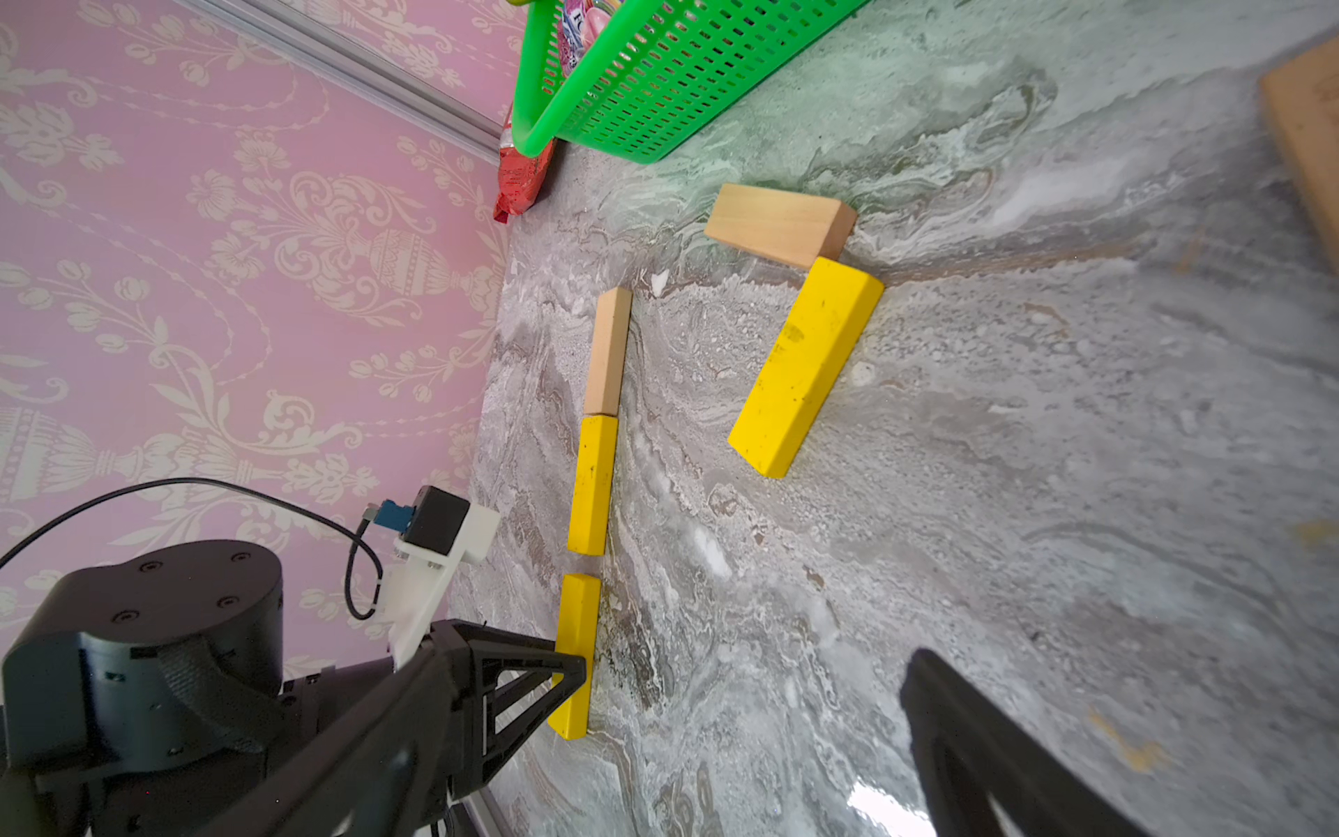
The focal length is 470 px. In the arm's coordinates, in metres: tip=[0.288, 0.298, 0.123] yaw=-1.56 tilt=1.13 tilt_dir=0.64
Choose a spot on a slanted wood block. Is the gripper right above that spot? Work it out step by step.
Slanted wood block: at (778, 224)
Where the gripper would land: (929, 648)
Offset right in the image ~ -0.031 m
Offset up in the image ~ 0.175 m
Image right, in the arm's axes = (cos(yaw), sin(yaw)) = (cos(-1.56), sin(-1.56)) = (0.011, -1.000)
Image up, in the arm's axes = (-sin(yaw), cos(yaw)) = (1.000, 0.011)
Move = offset right * image right + offset up * image up = -0.031 * (0.011, -1.000) + 0.175 * (1.000, 0.011) = (0.175, 0.033) m
Goal = tip + move = (0.288, 0.298) + (0.175, 0.033) = (0.463, 0.331) m
Length of the move = sqrt(0.175**2 + 0.033**2) = 0.178 m
Lined up (within 0.02 m)? 0.178 >= 0.02, so no
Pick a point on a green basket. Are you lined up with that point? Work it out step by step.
Green basket: at (653, 86)
Where the gripper would land: (929, 648)
Offset right in the image ~ -0.076 m
Offset up in the image ~ 0.274 m
Image right, in the arm's axes = (cos(yaw), sin(yaw)) = (cos(-1.56), sin(-1.56)) = (0.011, -1.000)
Image up, in the arm's axes = (-sin(yaw), cos(yaw)) = (1.000, 0.011)
Move = offset right * image right + offset up * image up = -0.076 * (0.011, -1.000) + 0.274 * (1.000, 0.011) = (0.273, 0.079) m
Goal = tip + move = (0.288, 0.298) + (0.273, 0.079) = (0.561, 0.377) m
Length of the move = sqrt(0.273**2 + 0.079**2) = 0.284 m
Lined up (within 0.02 m)? 0.284 >= 0.02, so no
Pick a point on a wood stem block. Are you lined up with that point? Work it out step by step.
Wood stem block: at (609, 351)
Where the gripper would land: (929, 648)
Offset right in the image ~ -0.187 m
Offset up in the image ~ 0.172 m
Image right, in the arm's axes = (cos(yaw), sin(yaw)) = (cos(-1.56), sin(-1.56)) = (0.011, -1.000)
Image up, in the arm's axes = (-sin(yaw), cos(yaw)) = (1.000, 0.011)
Move = offset right * image right + offset up * image up = -0.187 * (0.011, -1.000) + 0.172 * (1.000, 0.011) = (0.170, 0.189) m
Goal = tip + move = (0.288, 0.298) + (0.170, 0.189) = (0.458, 0.487) m
Length of the move = sqrt(0.170**2 + 0.189**2) = 0.254 m
Lined up (within 0.02 m)? 0.254 >= 0.02, so no
